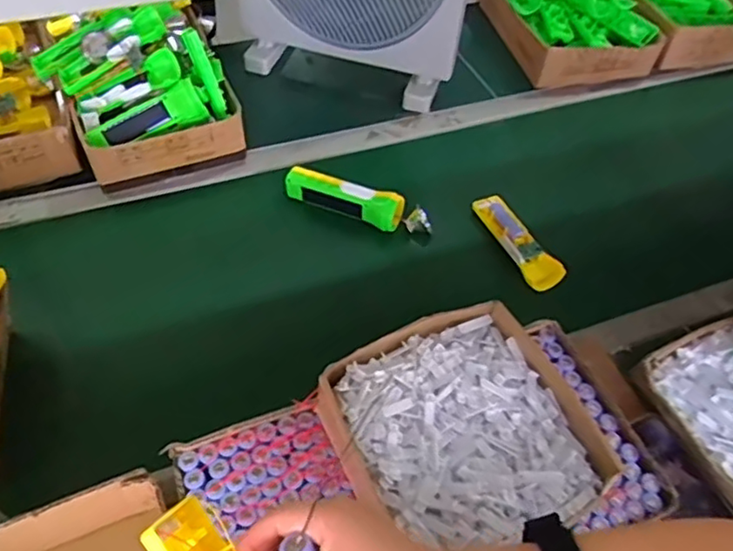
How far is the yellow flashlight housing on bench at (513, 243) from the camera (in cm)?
85.3
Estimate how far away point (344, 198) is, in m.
0.847
